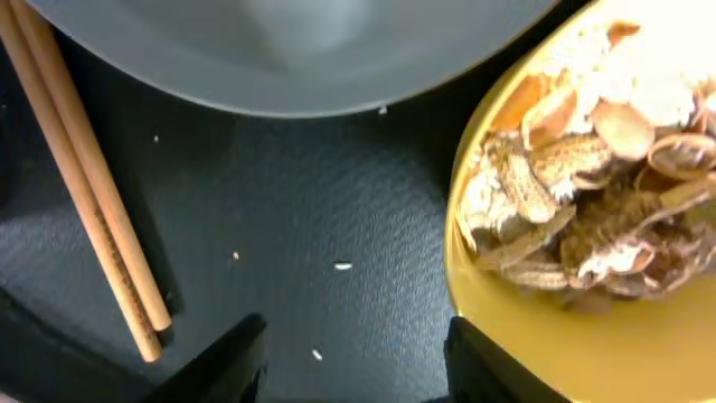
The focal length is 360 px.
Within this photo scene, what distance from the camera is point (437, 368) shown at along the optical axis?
6.61 inches

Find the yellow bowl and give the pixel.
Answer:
(526,325)

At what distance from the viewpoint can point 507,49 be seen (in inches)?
4.55

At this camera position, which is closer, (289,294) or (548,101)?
(548,101)

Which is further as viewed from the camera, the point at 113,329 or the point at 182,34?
the point at 113,329

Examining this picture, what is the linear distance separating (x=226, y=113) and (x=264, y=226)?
1.76 inches

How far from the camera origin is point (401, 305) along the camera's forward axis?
0.155 m

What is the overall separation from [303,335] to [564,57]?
14.6cm

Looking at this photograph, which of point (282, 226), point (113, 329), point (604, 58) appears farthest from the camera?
point (113, 329)

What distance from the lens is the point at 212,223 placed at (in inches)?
5.61

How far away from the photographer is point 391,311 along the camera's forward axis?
0.156 metres

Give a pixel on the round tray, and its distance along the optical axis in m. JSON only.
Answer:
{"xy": [335, 202], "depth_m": 0.138}

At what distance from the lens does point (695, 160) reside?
116 millimetres

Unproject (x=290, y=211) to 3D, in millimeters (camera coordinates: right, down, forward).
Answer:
(-25, 4, 140)

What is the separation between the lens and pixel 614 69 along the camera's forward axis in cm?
11.3

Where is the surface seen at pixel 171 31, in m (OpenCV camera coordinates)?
(-0.058, -0.054, 0.114)

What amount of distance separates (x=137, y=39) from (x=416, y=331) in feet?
0.497

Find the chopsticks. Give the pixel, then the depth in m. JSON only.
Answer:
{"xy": [83, 191], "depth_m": 0.134}

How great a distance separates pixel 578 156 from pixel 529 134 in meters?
0.018

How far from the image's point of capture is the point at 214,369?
64 millimetres
